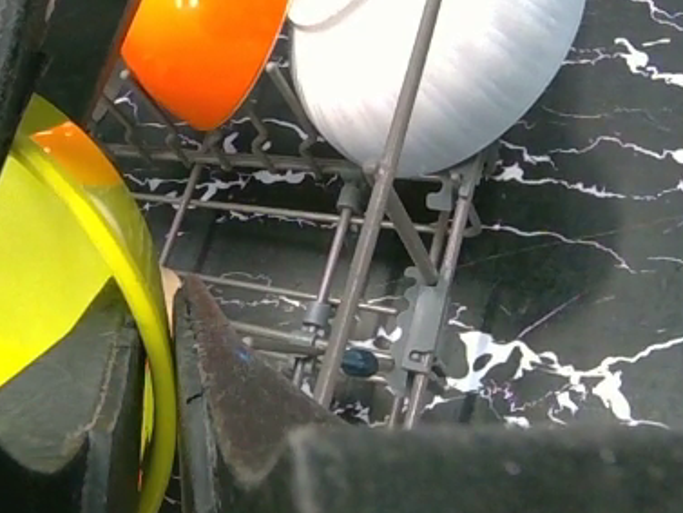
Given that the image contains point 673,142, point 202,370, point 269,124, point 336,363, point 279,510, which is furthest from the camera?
point 269,124

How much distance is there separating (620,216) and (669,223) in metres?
0.019

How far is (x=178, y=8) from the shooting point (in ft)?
0.986

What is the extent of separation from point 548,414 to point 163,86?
20.8cm

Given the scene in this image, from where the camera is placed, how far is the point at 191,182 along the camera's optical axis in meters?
0.434

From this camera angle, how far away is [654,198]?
1.223 ft

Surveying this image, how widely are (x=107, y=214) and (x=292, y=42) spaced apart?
21.1 cm

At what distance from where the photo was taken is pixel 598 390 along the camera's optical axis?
13.58 inches

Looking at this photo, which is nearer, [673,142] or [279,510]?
[279,510]

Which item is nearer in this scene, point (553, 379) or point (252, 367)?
point (252, 367)

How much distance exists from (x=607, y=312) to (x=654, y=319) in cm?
1.7

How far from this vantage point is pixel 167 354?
113 millimetres

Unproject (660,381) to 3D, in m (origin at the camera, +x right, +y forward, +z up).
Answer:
(0.120, 0.341, -0.047)

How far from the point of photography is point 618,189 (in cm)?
37.9

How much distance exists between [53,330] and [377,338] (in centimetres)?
22.6

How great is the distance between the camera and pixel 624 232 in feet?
1.213

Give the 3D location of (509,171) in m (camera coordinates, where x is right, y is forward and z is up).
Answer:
(0.077, 0.395, 0.041)

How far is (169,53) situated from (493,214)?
17.1cm

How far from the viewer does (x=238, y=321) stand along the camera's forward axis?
389 millimetres

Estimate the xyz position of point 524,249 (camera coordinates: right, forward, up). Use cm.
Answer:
(7.9, 37.7, 0.4)

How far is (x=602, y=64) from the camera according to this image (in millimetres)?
408

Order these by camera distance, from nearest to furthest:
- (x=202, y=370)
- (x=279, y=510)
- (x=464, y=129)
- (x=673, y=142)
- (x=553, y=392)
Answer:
(x=279, y=510) < (x=202, y=370) < (x=464, y=129) < (x=553, y=392) < (x=673, y=142)
